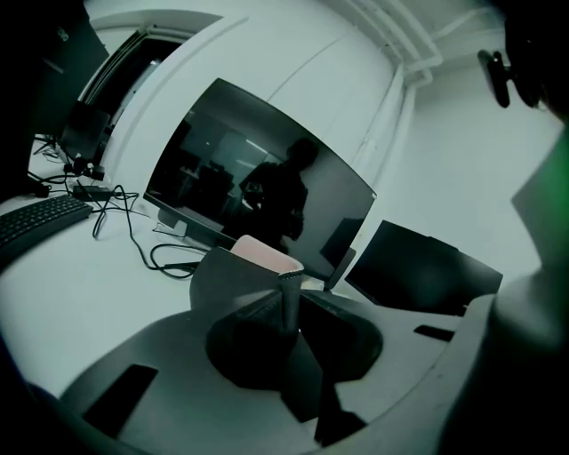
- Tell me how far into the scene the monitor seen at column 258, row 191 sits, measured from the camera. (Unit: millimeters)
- approx. 320 millimeters
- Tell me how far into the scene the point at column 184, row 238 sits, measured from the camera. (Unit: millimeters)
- approx. 379 millimeters
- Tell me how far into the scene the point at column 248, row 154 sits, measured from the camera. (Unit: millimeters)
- approx. 292 millimeters
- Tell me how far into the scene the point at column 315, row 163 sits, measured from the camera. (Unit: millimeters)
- approx. 340 millimeters
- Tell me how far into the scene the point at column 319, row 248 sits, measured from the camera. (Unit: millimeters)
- approx. 408 millimeters
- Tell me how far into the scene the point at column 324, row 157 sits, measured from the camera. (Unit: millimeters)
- approx. 343 millimeters
